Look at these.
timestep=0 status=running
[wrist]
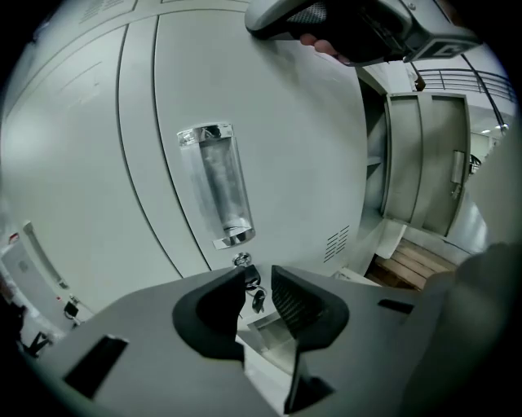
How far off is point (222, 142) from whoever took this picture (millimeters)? The distance from the camera to point (222, 142) is 92 mm.
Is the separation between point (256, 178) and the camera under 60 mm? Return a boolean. False
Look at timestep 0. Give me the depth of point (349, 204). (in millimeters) In camera coordinates, point (349, 204) has a depth of 195 mm.
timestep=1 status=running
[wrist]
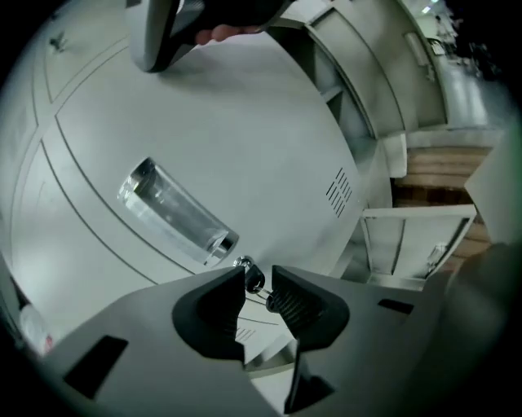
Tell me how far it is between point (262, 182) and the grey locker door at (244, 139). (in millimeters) The straight-line distance between point (262, 182) and the grey locker door at (244, 139) is 47 mm.
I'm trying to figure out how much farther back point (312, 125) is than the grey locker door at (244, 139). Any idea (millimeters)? Point (312, 125) is farther from the camera than the grey locker door at (244, 139) by 36 mm.
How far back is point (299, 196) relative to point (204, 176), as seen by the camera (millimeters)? The offset in depth of point (299, 196) relative to point (204, 176) is 50 mm.
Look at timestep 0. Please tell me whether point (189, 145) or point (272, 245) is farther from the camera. In terms of distance to the camera, between point (189, 145) and point (272, 245) the larger belongs to point (272, 245).
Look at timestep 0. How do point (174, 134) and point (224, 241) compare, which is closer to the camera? The nearer to the camera, of point (174, 134) and point (224, 241), is point (174, 134).
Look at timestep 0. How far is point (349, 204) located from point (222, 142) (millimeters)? The distance from point (349, 204) to point (222, 142) is 224 mm.
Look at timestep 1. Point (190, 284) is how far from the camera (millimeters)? Point (190, 284) is at a depth of 61 mm.
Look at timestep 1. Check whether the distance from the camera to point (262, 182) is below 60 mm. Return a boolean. False
